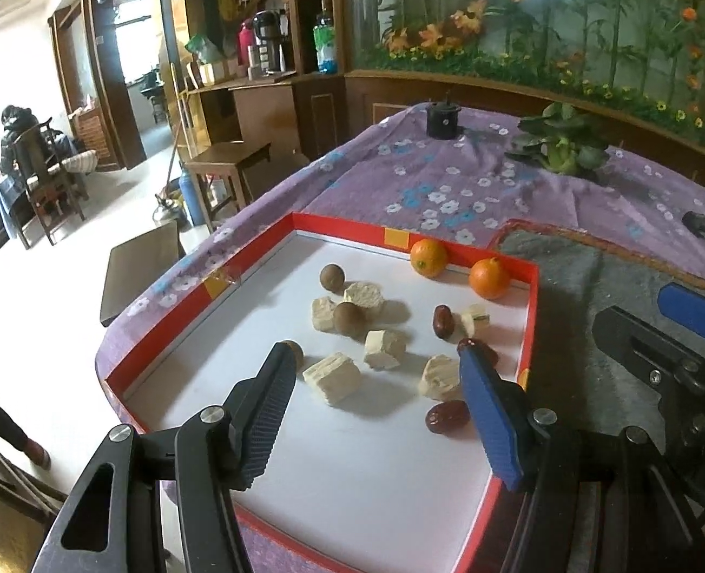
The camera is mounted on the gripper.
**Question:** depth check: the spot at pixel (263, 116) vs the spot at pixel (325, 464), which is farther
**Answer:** The spot at pixel (263, 116)

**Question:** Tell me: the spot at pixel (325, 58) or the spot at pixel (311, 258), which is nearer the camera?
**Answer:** The spot at pixel (311, 258)

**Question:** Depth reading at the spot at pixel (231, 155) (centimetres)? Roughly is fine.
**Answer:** 137 centimeters

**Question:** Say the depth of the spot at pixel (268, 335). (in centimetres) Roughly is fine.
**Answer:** 26 centimeters

